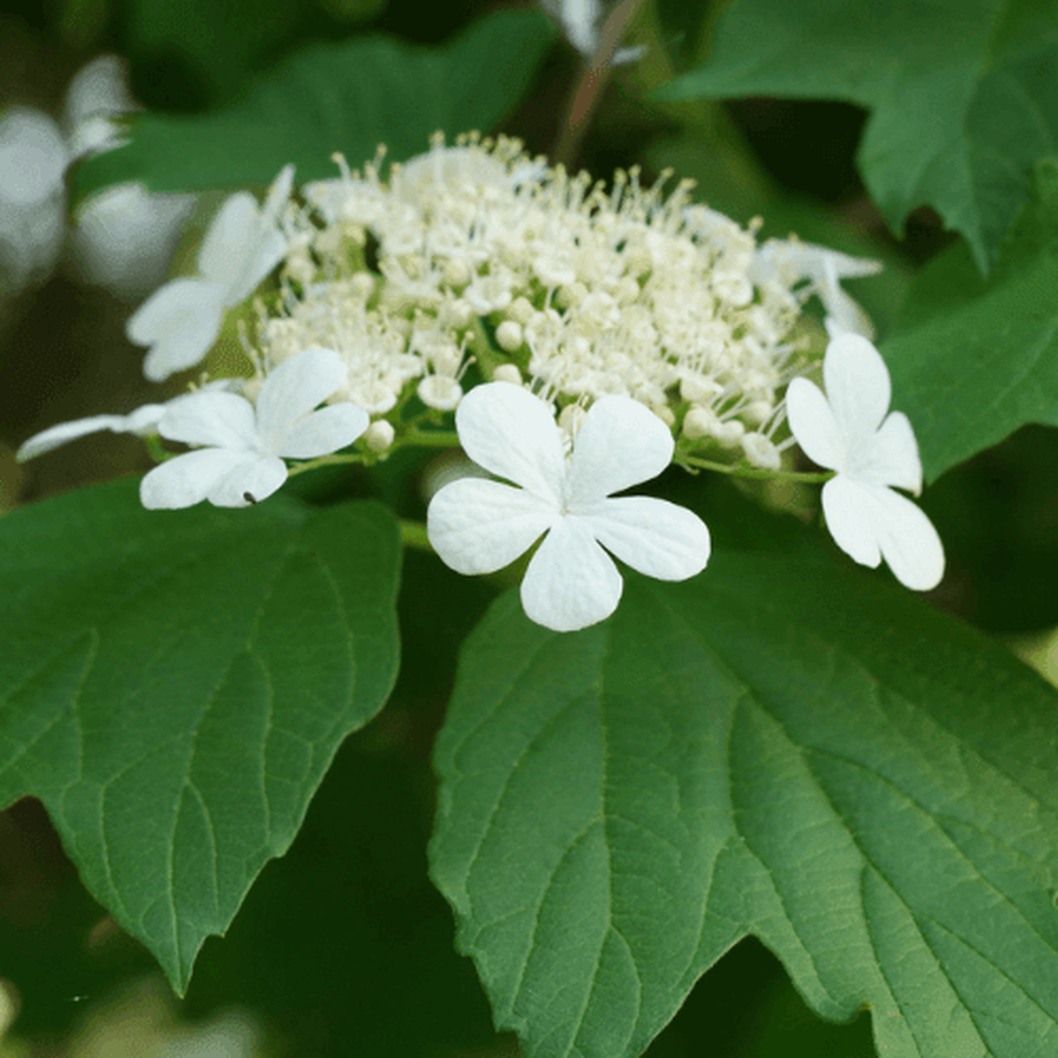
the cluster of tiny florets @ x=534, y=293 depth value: 130 mm.
